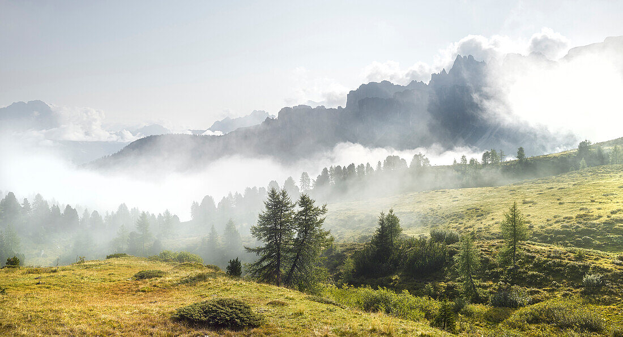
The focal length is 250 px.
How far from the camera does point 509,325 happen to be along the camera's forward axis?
1978 cm

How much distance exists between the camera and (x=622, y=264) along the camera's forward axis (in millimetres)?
29031

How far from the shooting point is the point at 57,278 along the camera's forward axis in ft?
76.4

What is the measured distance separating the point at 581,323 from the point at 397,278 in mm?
30410

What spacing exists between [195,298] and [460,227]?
67.7m

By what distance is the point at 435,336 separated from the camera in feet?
43.4

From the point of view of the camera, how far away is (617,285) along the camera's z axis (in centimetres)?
2470

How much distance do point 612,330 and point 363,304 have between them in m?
16.0

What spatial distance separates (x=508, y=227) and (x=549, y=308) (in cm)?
1793

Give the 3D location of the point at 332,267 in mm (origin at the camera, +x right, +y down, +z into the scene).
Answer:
(5082, 24226, 60688)

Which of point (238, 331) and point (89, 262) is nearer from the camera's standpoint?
point (238, 331)

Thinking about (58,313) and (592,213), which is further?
(592,213)

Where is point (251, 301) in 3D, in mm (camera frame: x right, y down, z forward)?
(-4538, 10066, 18750)

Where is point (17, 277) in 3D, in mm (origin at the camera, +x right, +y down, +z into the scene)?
(-27171, 10094, 22797)

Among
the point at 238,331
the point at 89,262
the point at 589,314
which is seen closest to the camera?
the point at 238,331

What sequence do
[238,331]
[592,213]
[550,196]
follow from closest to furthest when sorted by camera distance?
[238,331] → [592,213] → [550,196]

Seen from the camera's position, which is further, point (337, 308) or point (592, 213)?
point (592, 213)

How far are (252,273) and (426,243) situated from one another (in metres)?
36.5

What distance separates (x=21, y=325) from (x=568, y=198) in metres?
96.4

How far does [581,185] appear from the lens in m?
78.0

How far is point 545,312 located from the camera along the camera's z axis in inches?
757

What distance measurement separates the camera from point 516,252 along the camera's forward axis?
119ft

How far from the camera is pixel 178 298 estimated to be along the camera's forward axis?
19.4 m
